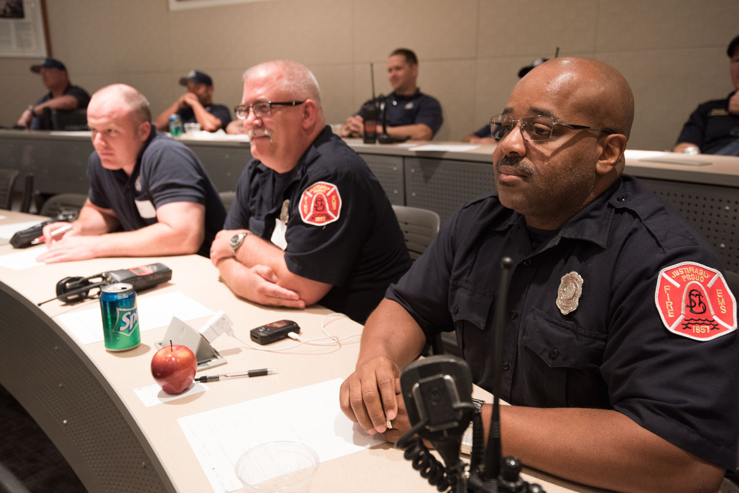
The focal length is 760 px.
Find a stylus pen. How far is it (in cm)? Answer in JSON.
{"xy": [237, 374], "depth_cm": 128.0}
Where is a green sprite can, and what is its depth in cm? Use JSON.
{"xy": [119, 317], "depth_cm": 134.6}
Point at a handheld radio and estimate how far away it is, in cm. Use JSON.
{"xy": [108, 278], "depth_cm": 168.0}
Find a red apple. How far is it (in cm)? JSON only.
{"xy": [173, 368], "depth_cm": 120.5}
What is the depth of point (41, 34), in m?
6.113
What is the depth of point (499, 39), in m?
4.282
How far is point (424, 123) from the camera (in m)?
4.279
